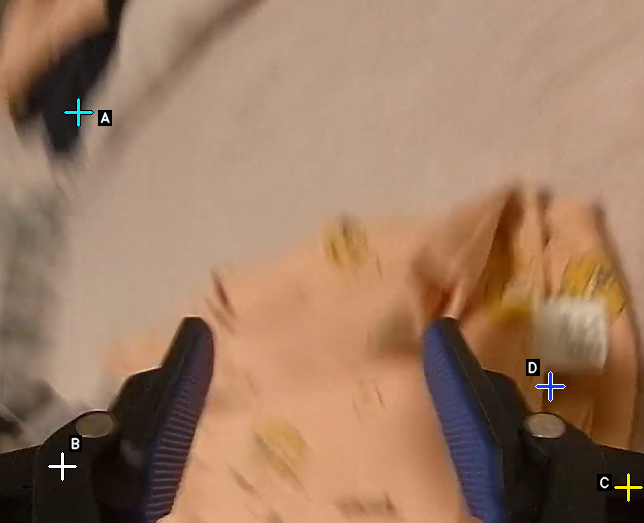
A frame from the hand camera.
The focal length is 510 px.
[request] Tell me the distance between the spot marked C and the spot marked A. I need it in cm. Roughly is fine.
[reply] 62 centimeters
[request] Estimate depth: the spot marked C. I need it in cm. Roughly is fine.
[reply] 7 centimeters
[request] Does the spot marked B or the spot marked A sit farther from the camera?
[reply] the spot marked A
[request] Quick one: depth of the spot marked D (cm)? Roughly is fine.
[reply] 13 centimeters
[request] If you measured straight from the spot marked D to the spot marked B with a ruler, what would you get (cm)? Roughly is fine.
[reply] 12 centimeters
